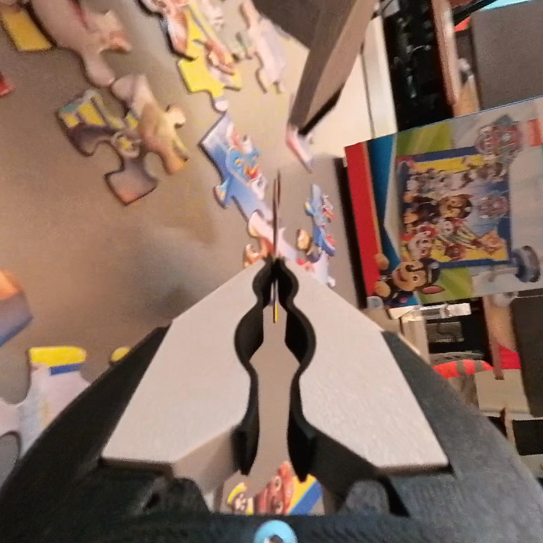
Q: Depth of the surface at (439, 414) from the viewer? Round it.
A: 3 in
Q: Relative to the camera, is the surface at (105, 200) farther off than the surface at (460, 84)?
A: No
Q: How far away from the viewer does the surface at (443, 83) sit? Round it.
A: 70 in
Q: How far away from the viewer does the surface at (496, 348) sit? Round it.
A: 55 in
Q: Is the surface at (118, 365) less than 7 in away from where the picture was taken?
A: Yes
Q: Distance from camera to the surface at (463, 250): does it exceed 7.8 in?
A: Yes
